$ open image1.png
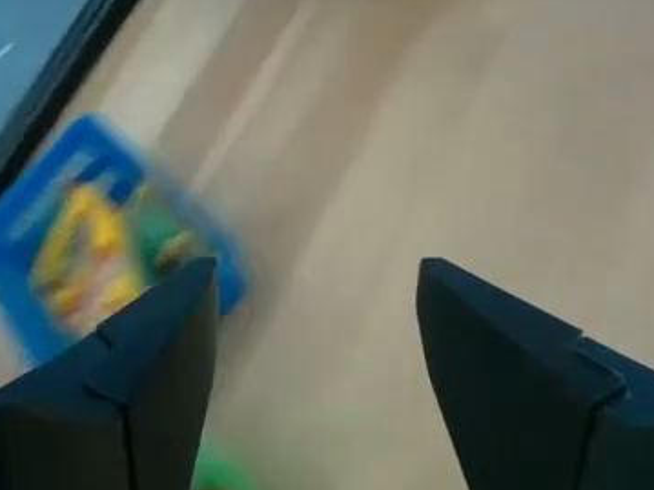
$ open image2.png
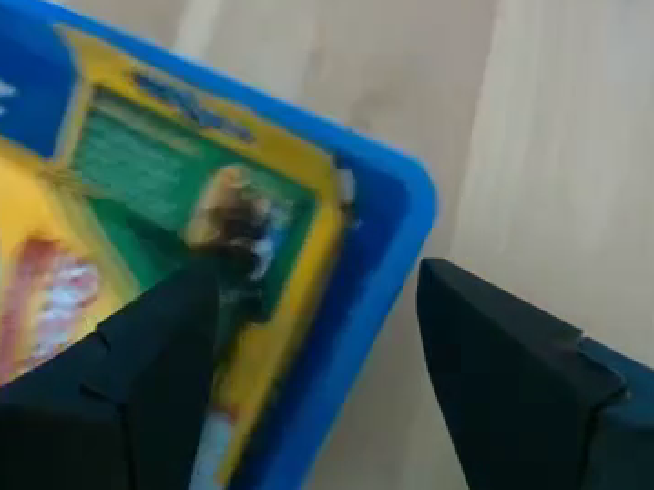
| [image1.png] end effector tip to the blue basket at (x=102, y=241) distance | 249 mm. |
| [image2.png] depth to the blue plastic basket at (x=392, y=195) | 103 mm. |
